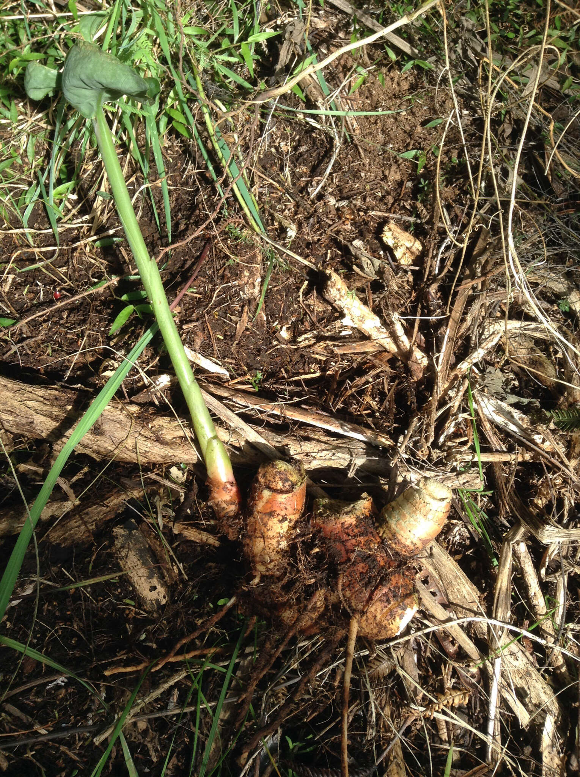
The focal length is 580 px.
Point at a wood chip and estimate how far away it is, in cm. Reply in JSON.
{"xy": [140, 567], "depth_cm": 57.8}
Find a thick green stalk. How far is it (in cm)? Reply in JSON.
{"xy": [161, 310], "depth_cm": 56.1}
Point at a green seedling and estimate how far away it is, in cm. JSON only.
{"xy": [91, 96], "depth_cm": 53.7}
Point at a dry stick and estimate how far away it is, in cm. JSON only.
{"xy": [302, 416], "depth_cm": 63.1}
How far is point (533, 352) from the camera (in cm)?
68.6
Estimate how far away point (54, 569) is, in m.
0.563
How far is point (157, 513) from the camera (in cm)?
60.6
